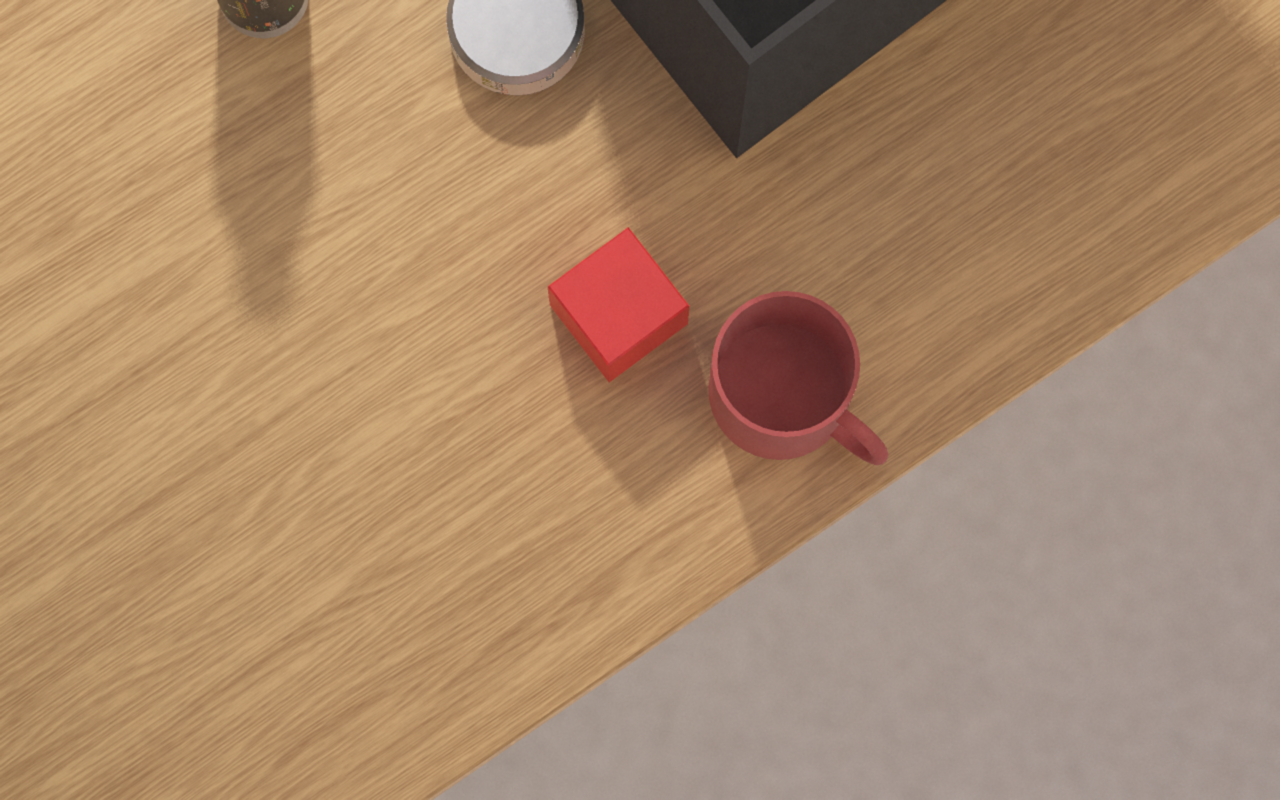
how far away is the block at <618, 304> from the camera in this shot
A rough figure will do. 193 centimetres
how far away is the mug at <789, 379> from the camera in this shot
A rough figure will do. 198 centimetres
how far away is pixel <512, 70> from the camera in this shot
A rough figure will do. 198 centimetres
